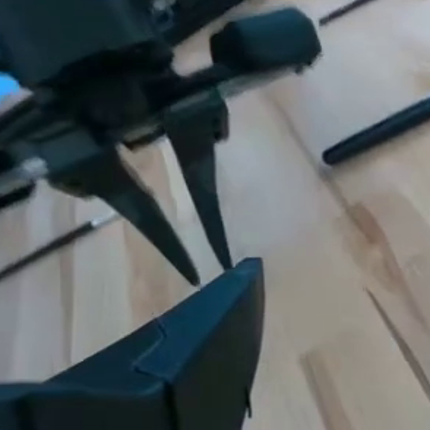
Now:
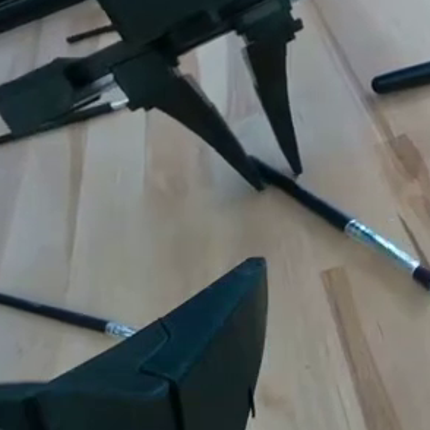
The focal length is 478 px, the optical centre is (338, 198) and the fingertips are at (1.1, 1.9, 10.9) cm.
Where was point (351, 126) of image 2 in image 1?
[310, 203]
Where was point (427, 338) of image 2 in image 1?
[405, 408]
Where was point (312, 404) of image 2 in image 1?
out of view
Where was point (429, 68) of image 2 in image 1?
[374, 130]
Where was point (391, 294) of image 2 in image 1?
[366, 369]
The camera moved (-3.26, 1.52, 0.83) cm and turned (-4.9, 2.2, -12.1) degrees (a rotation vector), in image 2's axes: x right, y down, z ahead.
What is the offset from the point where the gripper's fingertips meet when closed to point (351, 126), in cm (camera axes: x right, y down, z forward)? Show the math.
Match in image 1: (310, 203)
Lens distortion: small
With the camera's turn undone = (310, 203) rotated by (4.9, -2.2, 12.1) degrees = (295, 154)
Shift in x = 295 − 351 = -56 px
Pixels from centre = 295 − 338 = -43 px
Depth = (focal length × move right − pixels from centre × move ahead) / shift = (478 × (-3.26) − (-43) × 0.83) / (-56) = (-1558.28 − (-35.69)) / (-56) = -1522.59 / (-56) = 27.2 cm
Right of the camera = (x − centre x) × depth / focal length = (351 − 338) × 27.2 / 478 = 0.7 cm
Down from the camera = (y − centre y) × depth / focal length = (126 − 198) × 27.2 / 478 = -4.1 cm
From the fingertips = (right, down, depth) − fingertips = (0.7, -4.1, 27.2) − (1.1, 1.9, 10.9) = (-0.4, -6.0, 16.3) cm
Between the fingers? no
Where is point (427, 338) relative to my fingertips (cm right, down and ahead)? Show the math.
Match in image 1: (405, 408)
Lens distortion: small
With the camera's turn undone = (405, 408) rotated by (4.9, -2.2, 12.1) degrees = (345, 368)
Shift in x = 345 − 427 = -82 px
Pixels from centre = 345 − 338 = 7 px
Depth = (focal length × move right − pixels from centre × move ahead) / shift = (478 × (-3.26) − 7 × 0.83) / (-82) = (-1558.28 − 5.81) / (-82) = -1564.09 / (-82) = 19.1 cm
Right of the camera = (x − centre x) × depth / focal length = (427 − 338) × 19.1 / 478 = 3.6 cm
Down from the camera = (y − centre y) × depth / focal length = (338 − 198) × 19.1 / 478 = 5.6 cm
From the fingertips = (right, down, depth) − fingertips = (3.6, 5.6, 19.1) − (1.1, 1.9, 10.9) = (2.5, 3.7, 8.2) cm
Between the fingers? no
